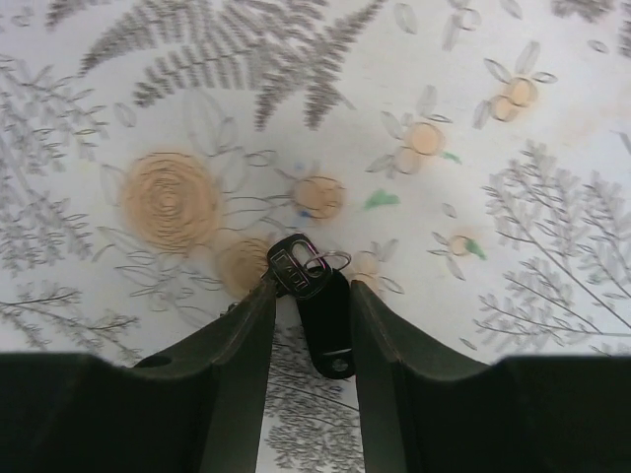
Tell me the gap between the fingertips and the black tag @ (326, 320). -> 1.6 cm
